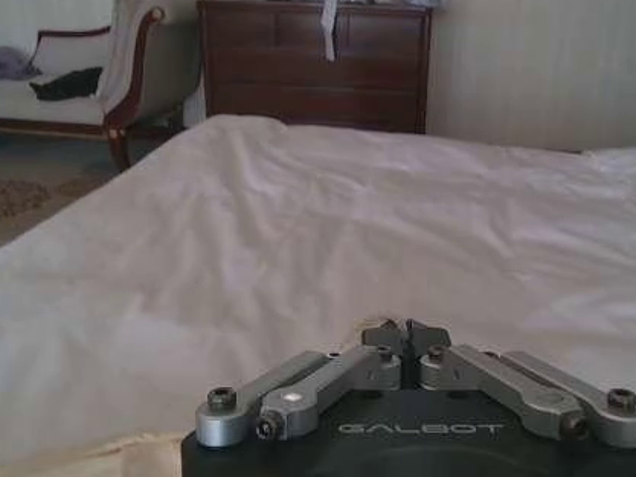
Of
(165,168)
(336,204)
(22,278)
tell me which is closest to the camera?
(22,278)

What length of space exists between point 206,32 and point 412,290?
2587mm

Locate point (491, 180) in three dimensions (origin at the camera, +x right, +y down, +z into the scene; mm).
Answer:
(376, -126, 1262)

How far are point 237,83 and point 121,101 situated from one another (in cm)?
57.5

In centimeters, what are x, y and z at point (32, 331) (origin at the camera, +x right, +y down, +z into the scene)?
(-32.0, 10.4, 70.9)

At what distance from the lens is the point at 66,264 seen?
0.863 meters

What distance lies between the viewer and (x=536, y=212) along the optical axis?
1.085 m

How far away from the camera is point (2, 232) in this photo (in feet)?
8.311

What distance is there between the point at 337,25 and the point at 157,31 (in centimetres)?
86.9

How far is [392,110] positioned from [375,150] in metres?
1.635

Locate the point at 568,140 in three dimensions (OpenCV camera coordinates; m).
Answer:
(1.460, -0.570, 3.346)

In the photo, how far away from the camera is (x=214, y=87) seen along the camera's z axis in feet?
10.320

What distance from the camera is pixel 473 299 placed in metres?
0.787

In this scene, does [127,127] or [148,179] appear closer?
[148,179]

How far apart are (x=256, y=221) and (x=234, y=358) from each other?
39.6 centimetres

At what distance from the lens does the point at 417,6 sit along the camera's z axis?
9.062 ft

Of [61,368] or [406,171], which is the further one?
[406,171]

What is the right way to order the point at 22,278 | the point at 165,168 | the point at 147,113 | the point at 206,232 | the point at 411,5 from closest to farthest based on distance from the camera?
the point at 22,278
the point at 206,232
the point at 165,168
the point at 411,5
the point at 147,113

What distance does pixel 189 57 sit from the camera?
3.362 m

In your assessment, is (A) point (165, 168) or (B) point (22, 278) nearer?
(B) point (22, 278)

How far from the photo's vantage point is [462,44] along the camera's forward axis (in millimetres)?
3265

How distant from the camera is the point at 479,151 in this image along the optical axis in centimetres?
144.6

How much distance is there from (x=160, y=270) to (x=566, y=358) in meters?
0.537
